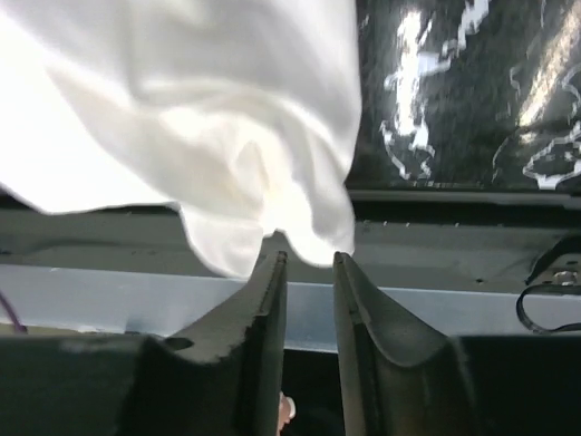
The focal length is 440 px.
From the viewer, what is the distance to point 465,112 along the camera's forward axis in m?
0.153

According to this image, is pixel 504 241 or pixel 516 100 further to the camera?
pixel 504 241

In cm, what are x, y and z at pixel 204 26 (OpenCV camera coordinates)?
(-2.3, -5.2, 11.8)

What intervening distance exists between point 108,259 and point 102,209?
0.104m

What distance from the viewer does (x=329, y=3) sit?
0.366 ft

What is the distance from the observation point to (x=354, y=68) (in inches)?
5.24

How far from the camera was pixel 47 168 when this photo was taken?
222 millimetres

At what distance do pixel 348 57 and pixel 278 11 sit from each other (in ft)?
0.084

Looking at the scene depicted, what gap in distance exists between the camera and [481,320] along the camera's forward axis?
422 mm

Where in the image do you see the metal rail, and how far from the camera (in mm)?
(455, 301), 368 mm

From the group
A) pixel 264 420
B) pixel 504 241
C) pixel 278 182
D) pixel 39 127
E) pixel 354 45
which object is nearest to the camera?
pixel 264 420

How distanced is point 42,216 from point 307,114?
0.764 ft

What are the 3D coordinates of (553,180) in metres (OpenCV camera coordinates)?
(0.118, -0.017, 0.187)

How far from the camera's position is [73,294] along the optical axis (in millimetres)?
530

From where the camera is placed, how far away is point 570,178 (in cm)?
18.4

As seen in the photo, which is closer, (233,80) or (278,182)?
(233,80)

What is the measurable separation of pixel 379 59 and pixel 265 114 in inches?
1.58

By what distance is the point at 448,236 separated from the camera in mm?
251
